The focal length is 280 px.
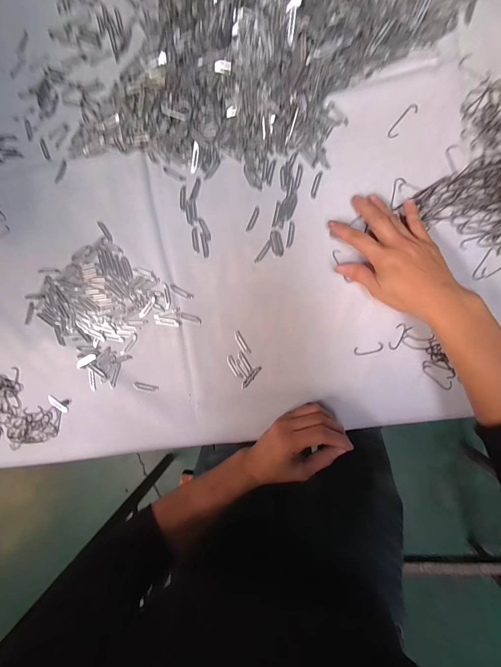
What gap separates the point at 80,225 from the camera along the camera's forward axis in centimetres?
39.5

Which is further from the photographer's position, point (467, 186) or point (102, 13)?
point (102, 13)

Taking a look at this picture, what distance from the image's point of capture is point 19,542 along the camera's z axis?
158.0cm

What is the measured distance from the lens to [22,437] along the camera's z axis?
1.385 feet

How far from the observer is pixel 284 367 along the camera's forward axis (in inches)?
14.54

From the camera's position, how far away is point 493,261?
0.326 m

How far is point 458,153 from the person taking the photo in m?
0.326

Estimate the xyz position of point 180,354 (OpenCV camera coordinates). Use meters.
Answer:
(-0.097, 0.029, 0.389)

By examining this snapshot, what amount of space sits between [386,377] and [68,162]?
518 millimetres

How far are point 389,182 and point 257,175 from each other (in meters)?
0.162

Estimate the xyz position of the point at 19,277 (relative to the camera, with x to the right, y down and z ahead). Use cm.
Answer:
(-33.7, -8.2, 41.0)

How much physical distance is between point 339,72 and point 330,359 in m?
0.345

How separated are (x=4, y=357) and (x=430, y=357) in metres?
0.592

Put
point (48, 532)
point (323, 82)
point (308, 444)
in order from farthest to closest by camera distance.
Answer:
1. point (48, 532)
2. point (323, 82)
3. point (308, 444)

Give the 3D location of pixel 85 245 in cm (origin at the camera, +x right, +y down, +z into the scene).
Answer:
(-23.3, -12.4, 39.8)

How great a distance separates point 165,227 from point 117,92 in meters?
0.185

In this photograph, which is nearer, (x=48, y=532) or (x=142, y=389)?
(x=142, y=389)

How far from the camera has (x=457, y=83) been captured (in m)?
0.323

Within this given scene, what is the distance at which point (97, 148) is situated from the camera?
0.383 m

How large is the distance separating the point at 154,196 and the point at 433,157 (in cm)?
35.0

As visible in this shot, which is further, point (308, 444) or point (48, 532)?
point (48, 532)

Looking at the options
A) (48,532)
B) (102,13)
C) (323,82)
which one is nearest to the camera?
(323,82)

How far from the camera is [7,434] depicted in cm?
42.4
